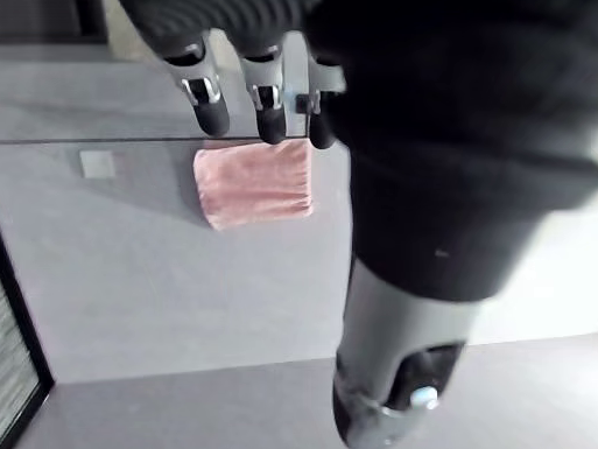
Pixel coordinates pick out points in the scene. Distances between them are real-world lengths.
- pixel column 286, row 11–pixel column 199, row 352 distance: 132 centimeters.
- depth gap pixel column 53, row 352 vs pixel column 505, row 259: 110 centimeters.
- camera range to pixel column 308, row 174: 96 centimeters.
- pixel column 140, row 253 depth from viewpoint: 107 centimeters.
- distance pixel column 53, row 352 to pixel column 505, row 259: 144 centimeters.
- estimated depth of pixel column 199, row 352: 124 centimeters.
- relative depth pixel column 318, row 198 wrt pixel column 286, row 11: 101 centimeters.
